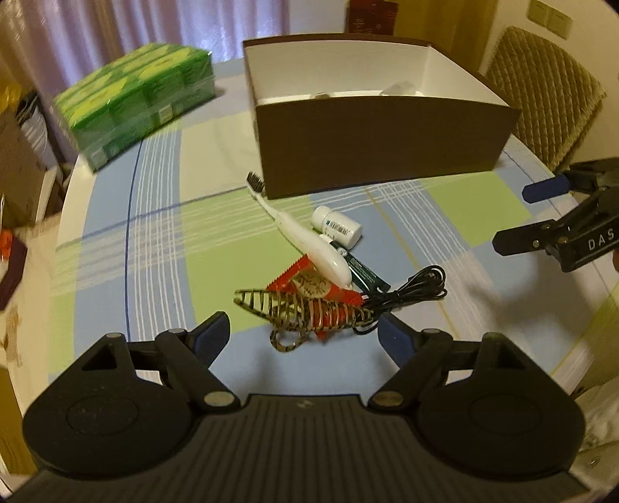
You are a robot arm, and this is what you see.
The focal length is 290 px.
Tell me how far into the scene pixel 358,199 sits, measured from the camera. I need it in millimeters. 321mm
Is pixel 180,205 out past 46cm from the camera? no
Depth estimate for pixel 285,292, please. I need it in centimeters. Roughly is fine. 23cm
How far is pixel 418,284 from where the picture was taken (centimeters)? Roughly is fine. 24cm
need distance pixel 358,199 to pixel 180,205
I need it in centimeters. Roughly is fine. 21cm
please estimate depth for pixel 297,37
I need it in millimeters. 365mm
